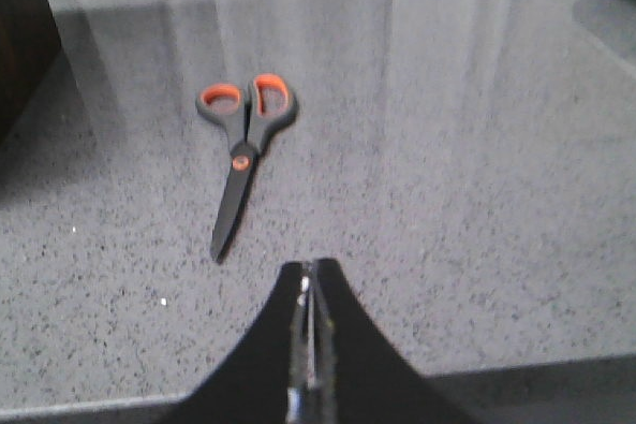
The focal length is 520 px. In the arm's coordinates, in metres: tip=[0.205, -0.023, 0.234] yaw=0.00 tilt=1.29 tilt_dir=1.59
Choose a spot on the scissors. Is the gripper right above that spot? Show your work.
Scissors: pixel (239, 156)
Where the gripper would land: below the image
Gap right in the image ~ -0.053 m
Gap up in the image ~ 0.213 m
Image right, in the arm's axes = (cos(yaw), sin(yaw)) = (cos(0.00), sin(0.00)) = (1.000, 0.000)
Image up, in the arm's axes = (-sin(yaw), cos(yaw)) = (0.000, 1.000)
Move = gap right * image right + gap up * image up = -0.053 * (1.000, 0.000) + 0.213 * (0.000, 1.000) = (-0.053, 0.213) m
New position = tip + move = (0.205, -0.023) + (-0.053, 0.213) = (0.152, 0.190) m
Length of the move = sqrt((-0.053)**2 + 0.213**2) = 0.219 m
Lined up (within 0.02 m)? 0.219 >= 0.02, so no
